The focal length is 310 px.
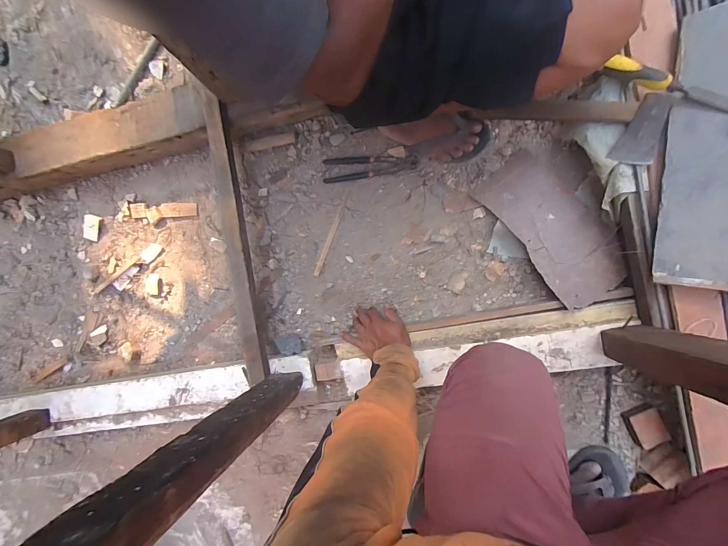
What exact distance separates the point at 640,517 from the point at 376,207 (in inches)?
26.04

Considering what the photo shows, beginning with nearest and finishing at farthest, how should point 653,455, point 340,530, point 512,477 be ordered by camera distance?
point 340,530 < point 512,477 < point 653,455

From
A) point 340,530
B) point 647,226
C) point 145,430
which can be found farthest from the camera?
point 145,430

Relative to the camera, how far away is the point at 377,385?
0.509 meters

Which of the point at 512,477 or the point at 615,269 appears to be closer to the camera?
the point at 512,477

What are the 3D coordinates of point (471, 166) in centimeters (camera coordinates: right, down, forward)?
(24.4, -24.1, 71.2)

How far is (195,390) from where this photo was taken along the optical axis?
0.722 metres

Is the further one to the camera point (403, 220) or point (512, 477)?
point (403, 220)

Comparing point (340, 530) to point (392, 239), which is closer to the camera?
point (340, 530)

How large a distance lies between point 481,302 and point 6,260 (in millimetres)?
1241

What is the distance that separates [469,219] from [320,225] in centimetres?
34.6

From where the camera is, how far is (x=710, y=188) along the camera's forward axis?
508mm

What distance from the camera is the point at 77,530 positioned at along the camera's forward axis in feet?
0.831

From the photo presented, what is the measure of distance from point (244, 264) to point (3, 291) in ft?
2.518

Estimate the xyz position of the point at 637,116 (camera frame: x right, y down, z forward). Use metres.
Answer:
(0.466, -0.267, 0.534)

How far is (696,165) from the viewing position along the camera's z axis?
517 mm

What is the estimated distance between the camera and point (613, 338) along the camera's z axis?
1.853ft

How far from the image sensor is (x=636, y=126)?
1.760 ft

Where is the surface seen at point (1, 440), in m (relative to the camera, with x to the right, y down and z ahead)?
(-0.797, 0.369, 0.689)

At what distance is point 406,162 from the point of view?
0.725 m

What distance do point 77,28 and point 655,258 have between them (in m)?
1.454

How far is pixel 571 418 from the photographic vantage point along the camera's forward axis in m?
0.648

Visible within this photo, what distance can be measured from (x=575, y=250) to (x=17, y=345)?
4.719 feet
